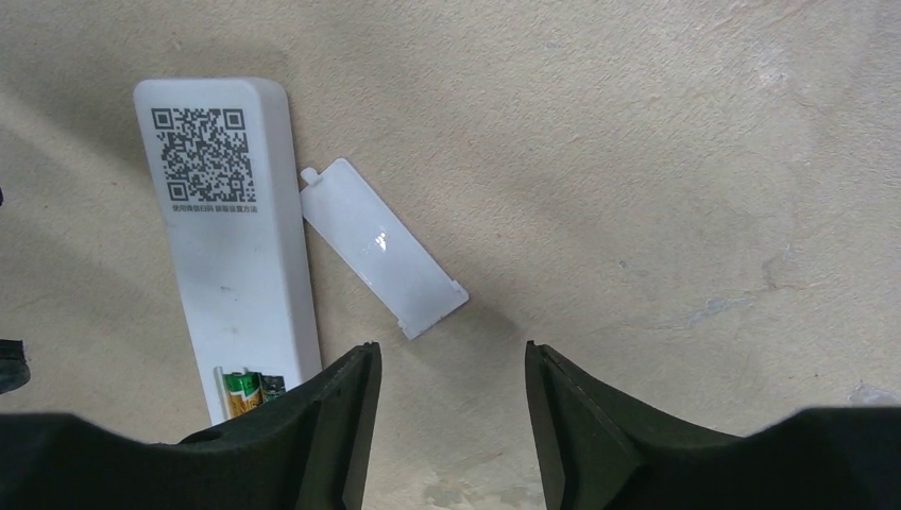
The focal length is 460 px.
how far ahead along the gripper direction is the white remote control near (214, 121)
2.8 cm.
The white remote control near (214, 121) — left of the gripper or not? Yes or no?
yes
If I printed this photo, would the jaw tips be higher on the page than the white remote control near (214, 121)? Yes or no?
No.
